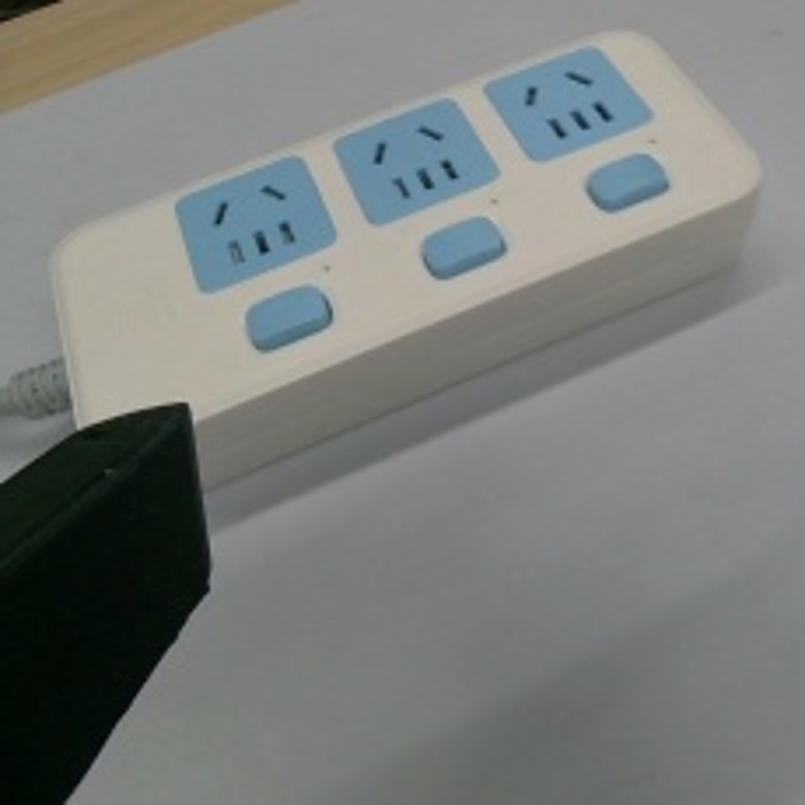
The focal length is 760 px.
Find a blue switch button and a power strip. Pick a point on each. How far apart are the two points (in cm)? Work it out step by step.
Blue switch button: at (288, 316), depth ≈ 16.5 cm
Power strip: at (372, 264), depth ≈ 17.3 cm
Offset across the image ≈ 2.1 cm
Depth offset = 17.3 - 16.5 = 0.8 cm
Straight-line distance = sqrt(offset across the image^2 + depth offset^2) = sqrt(2.1^2 + 0.8^2) = 2.2 cm
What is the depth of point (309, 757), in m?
0.151
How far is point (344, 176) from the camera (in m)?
0.187
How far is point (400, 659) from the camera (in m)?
0.159
